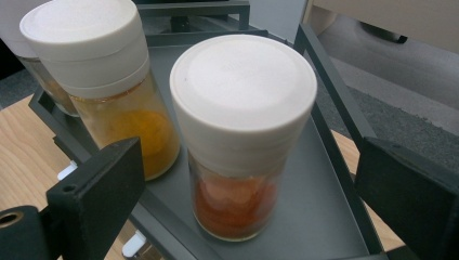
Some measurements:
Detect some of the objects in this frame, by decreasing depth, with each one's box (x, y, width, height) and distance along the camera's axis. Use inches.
- dark gray metal tray: [30, 30, 356, 229], 7.5 in
- spice jar with white lid: [21, 0, 159, 180], 4.4 in
- spice jar with white lid: [170, 35, 147, 207], 3.3 in

